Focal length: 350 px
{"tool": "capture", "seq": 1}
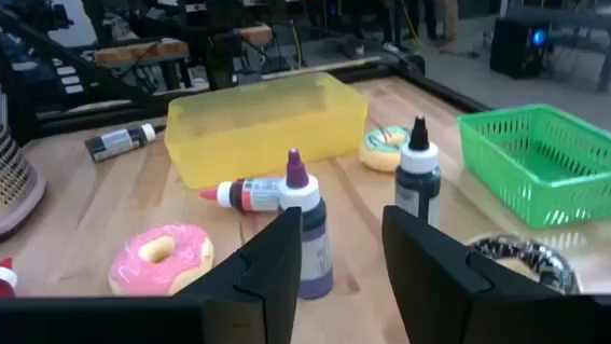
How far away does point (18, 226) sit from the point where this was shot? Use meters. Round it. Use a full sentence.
The distance between the camera and point (18, 226) comes out to 0.4 m.
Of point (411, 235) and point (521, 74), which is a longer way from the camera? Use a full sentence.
Comparing how far point (411, 235) and point (521, 74) are from the camera, the farther is point (521, 74).
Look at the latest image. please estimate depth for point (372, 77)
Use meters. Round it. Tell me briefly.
Point (372, 77) appears at a camera distance of 0.7 m.
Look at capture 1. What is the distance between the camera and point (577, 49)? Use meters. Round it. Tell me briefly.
Point (577, 49) is at a depth of 2.9 m.
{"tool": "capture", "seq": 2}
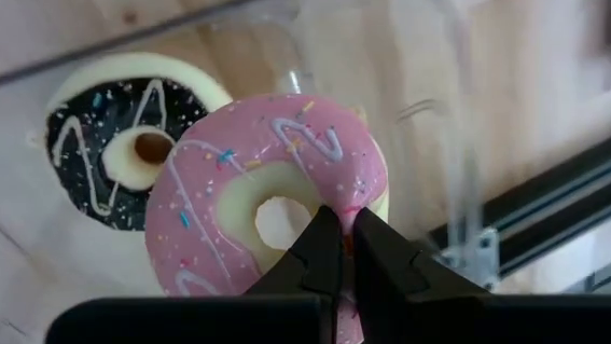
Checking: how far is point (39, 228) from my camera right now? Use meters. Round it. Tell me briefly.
Point (39, 228) is at a depth of 0.2 m.
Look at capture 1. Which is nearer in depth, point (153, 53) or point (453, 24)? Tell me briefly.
Depth-wise, of point (153, 53) and point (453, 24), the nearer is point (153, 53).
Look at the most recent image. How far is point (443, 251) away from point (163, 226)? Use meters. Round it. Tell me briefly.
Point (443, 251) and point (163, 226) are 0.2 m apart.
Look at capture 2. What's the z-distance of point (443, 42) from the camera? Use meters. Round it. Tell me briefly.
Point (443, 42) has a depth from the camera of 0.2 m.
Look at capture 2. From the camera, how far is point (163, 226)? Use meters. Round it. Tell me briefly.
The camera depth at point (163, 226) is 0.1 m.
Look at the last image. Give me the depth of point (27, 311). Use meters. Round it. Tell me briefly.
Point (27, 311) lies at roughly 0.2 m from the camera.
